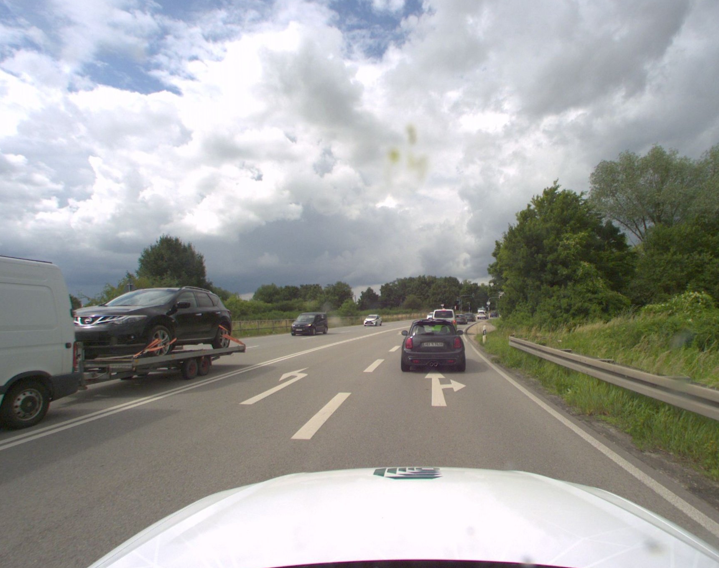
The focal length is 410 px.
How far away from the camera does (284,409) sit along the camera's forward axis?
21.6ft

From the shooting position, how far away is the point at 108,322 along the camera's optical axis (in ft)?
25.1

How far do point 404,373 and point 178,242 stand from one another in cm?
5738

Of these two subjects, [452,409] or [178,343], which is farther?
[178,343]

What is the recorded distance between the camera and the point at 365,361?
44.0 feet

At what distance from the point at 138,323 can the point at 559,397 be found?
8.69m

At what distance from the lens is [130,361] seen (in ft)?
29.7

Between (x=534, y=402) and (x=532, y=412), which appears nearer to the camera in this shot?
(x=532, y=412)

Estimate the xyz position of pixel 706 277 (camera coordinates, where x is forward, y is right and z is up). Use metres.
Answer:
(22.19, 20.72, 0.40)

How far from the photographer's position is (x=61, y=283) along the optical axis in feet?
22.6

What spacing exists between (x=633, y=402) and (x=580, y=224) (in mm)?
24275

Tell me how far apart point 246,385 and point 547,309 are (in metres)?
20.1

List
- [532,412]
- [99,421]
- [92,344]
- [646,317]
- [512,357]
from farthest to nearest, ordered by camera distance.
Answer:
[646,317], [512,357], [92,344], [99,421], [532,412]

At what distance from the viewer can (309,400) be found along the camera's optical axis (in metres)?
7.45

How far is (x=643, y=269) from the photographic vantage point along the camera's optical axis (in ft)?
92.3

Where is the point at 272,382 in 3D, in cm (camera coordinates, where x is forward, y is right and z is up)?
(951, -196, -227)

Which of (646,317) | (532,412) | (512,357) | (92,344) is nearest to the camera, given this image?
(532,412)

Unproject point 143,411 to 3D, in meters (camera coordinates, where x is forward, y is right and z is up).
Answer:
(6.79, -3.43, -2.05)

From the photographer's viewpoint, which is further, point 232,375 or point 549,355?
point 232,375

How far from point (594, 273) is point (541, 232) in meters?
4.97

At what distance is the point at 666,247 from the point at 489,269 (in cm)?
1765

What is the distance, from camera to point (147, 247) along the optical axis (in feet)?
189

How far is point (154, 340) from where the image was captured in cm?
934
